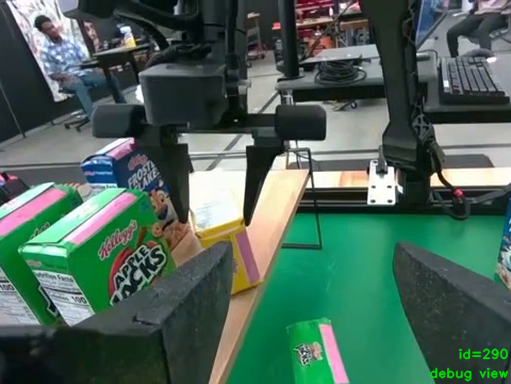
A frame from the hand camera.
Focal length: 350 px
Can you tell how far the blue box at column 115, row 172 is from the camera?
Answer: 32.8 cm
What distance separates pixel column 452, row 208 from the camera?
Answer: 57.4 cm
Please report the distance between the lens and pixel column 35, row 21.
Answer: 432.8 cm
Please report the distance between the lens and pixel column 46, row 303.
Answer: 25.7 cm
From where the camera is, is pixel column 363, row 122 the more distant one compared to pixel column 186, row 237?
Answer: Yes
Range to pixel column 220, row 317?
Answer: 9.3 cm
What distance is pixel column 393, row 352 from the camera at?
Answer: 38.5 cm
